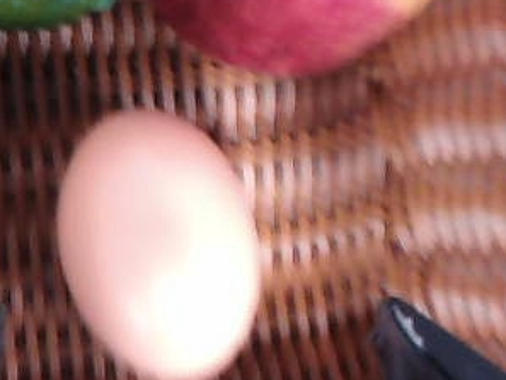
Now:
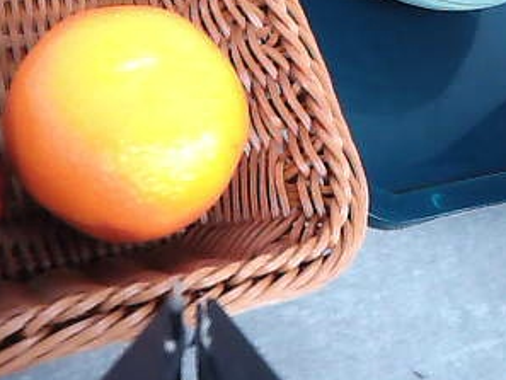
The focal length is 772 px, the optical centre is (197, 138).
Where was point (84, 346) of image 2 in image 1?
out of view
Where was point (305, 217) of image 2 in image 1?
out of view
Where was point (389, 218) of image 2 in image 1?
out of view
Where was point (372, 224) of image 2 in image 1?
out of view
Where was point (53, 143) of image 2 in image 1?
out of view
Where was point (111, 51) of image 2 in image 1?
out of view
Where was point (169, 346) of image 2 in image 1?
on the gripper
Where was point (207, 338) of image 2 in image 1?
on the gripper
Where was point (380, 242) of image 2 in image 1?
out of view
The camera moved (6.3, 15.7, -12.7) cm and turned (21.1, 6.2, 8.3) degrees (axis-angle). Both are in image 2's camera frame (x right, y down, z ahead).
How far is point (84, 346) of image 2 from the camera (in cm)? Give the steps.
In image 1: out of view, so can't triangulate
Estimated depth ≈ 20.3 cm
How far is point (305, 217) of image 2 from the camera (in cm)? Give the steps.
In image 1: out of view, so can't triangulate
Estimated depth ≈ 24.6 cm
